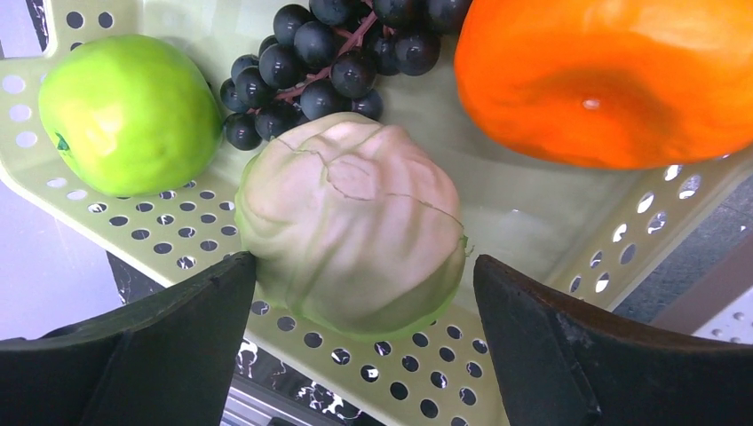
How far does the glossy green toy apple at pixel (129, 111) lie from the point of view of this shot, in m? I'd estimate 0.166 meters.
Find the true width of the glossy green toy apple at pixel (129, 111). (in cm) Something like 7.6 centimeters.
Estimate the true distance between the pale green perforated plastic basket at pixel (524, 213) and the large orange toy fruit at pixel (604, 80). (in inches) Estimated: 3.5 inches.
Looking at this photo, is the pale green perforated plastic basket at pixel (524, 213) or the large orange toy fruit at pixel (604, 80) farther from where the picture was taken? The farther one is the pale green perforated plastic basket.
